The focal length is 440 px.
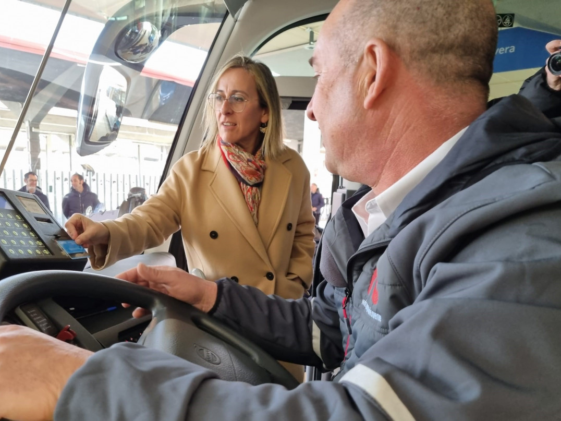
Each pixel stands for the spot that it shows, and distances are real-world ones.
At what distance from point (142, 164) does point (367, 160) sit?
281cm

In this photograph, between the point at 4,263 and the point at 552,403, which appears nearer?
the point at 552,403

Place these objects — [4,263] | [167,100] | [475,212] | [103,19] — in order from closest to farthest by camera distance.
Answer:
1. [475,212]
2. [4,263]
3. [103,19]
4. [167,100]

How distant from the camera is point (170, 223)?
1931 millimetres

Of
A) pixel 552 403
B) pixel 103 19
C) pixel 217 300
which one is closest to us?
pixel 552 403

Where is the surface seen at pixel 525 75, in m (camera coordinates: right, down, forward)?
(2.31, -1.27, 4.23)

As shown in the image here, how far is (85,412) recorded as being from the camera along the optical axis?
1.61ft

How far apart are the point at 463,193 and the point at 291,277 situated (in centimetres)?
145

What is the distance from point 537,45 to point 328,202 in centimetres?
250

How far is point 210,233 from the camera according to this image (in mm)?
1967

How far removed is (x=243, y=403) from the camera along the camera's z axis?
51 cm

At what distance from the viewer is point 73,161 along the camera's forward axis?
2.88 metres

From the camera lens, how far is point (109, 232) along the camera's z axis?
155cm

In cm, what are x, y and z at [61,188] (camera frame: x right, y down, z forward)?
(-143, -15, 286)

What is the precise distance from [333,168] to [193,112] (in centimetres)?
255

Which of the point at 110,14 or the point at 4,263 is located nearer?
the point at 4,263

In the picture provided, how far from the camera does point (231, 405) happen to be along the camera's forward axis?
51 cm

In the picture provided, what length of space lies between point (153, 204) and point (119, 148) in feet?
5.23

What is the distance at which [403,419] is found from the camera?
47 cm

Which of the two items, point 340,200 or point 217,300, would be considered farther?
point 340,200

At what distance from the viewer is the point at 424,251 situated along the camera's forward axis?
2.15 feet

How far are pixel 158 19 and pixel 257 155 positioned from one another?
5.63 feet

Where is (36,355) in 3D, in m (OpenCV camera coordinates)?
(-0.30, 0.18, 0.55)
